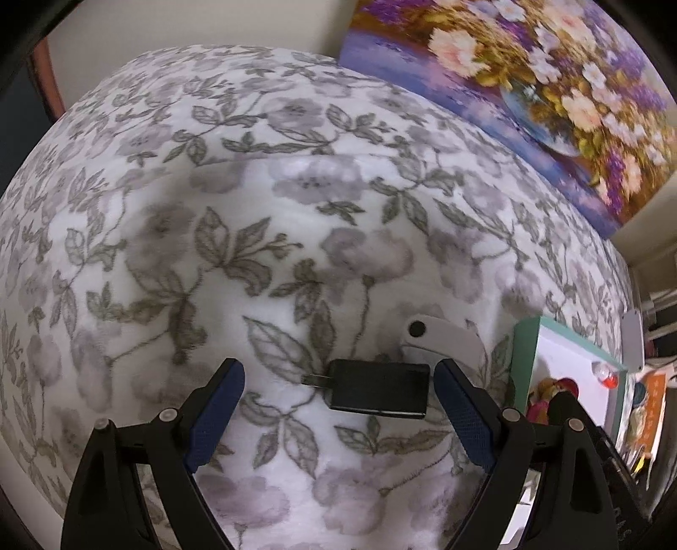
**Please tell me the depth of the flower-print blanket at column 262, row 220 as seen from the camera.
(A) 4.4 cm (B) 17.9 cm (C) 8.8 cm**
(B)

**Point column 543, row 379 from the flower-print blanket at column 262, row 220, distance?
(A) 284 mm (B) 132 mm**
(A)

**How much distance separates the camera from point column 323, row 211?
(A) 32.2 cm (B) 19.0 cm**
(B)

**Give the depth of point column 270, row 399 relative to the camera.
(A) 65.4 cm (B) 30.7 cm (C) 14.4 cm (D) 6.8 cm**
(C)

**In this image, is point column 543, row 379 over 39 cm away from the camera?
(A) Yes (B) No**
(B)

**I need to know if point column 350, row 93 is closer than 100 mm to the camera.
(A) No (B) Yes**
(A)

